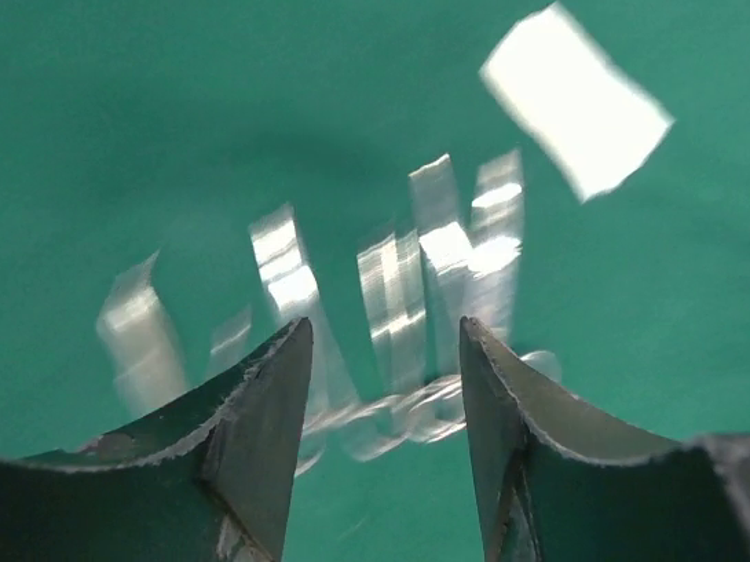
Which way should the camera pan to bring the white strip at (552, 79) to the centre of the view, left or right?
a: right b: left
a
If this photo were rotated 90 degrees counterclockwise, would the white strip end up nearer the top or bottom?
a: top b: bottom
a
